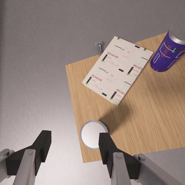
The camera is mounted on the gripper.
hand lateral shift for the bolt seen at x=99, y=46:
0.070 m right.
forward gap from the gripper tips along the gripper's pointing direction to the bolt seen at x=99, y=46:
0.323 m.
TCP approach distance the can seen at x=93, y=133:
0.099 m.
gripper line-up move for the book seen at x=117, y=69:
0.116 m right; 0.042 m up.
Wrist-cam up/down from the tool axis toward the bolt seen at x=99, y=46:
Up.
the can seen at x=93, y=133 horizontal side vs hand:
Right.
